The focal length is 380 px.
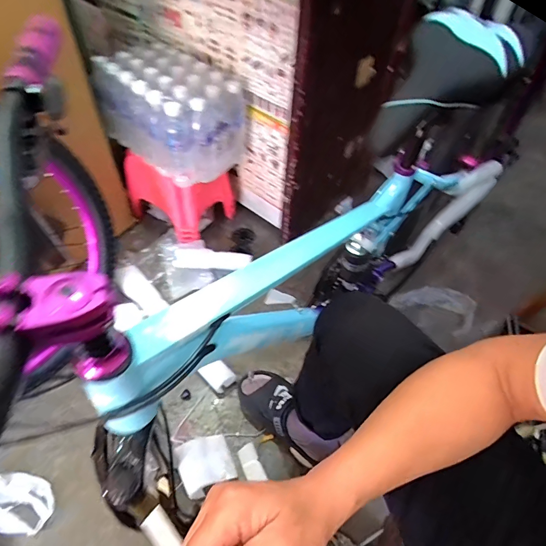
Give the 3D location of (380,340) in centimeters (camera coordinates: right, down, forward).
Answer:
(12.6, 7.8, 44.3)

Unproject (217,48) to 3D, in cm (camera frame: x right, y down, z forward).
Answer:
(-13.8, -56.4, 95.4)

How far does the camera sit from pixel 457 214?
0.94 m

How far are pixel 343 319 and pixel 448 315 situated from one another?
77.0 centimetres

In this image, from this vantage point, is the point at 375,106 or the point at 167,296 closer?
the point at 375,106

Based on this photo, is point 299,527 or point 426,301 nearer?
point 299,527

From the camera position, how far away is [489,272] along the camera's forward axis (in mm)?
1326

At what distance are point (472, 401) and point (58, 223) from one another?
990mm

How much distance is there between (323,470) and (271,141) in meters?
0.88

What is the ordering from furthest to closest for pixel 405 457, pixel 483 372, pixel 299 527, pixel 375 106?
pixel 375 106 → pixel 483 372 → pixel 405 457 → pixel 299 527

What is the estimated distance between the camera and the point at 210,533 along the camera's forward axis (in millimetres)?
246

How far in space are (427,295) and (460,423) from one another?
82.8 cm

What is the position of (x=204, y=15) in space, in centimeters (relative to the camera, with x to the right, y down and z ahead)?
(-16.7, -62.7, 92.5)

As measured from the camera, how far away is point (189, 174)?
0.98 meters

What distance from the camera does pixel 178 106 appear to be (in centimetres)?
83.5

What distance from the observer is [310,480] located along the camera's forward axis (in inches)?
12.01

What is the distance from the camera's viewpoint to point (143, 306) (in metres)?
1.01

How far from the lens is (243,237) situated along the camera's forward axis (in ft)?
4.18

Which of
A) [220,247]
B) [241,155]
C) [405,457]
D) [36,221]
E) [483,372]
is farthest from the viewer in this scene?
[220,247]

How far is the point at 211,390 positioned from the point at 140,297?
0.31m

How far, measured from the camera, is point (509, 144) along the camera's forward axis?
1.01 m

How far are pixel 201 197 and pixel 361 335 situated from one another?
0.85 m

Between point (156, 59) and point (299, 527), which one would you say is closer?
point (299, 527)
